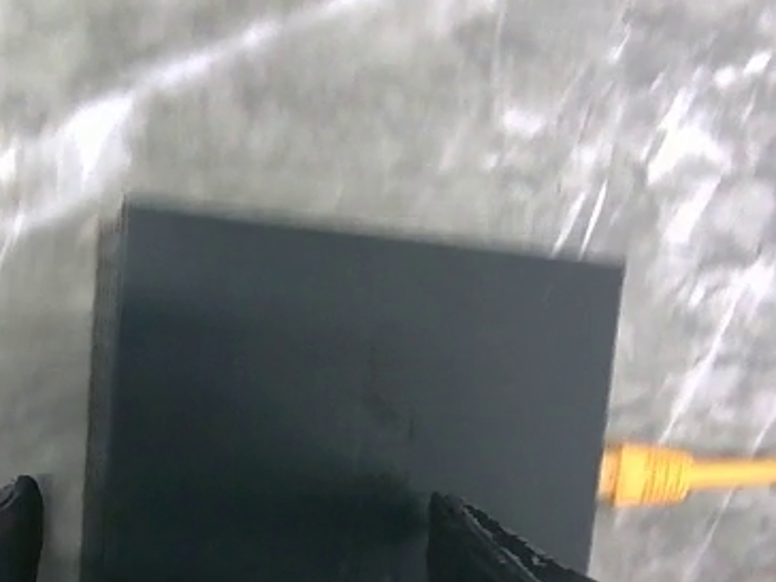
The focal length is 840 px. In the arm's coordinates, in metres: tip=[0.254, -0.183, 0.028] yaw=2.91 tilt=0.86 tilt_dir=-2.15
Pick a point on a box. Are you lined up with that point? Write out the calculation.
Box: pixel (333, 536)
Spot straight below the gripper: (232, 509)
Offset right in the image ≈ 0.015 m
Offset up in the image ≈ -0.005 m
Image right, in the arm's axes = (cos(yaw), sin(yaw)) = (cos(2.91), sin(2.91)) = (-0.973, 0.230)
Image up, in the arm's axes = (-sin(yaw), cos(yaw)) = (-0.230, -0.973)
Move = offset right * image right + offset up * image up = 0.015 * (-0.973, 0.230) + (-0.005) * (-0.230, -0.973) = (-0.013, 0.008) m
New position = tip + move = (0.254, -0.183) + (-0.013, 0.008) = (0.241, -0.175) m
Distance to move = sqrt((-0.013)^2 + 0.008^2) = 0.015 m
Lined up (within 0.02 m)? 0.015 < 0.02, so yes
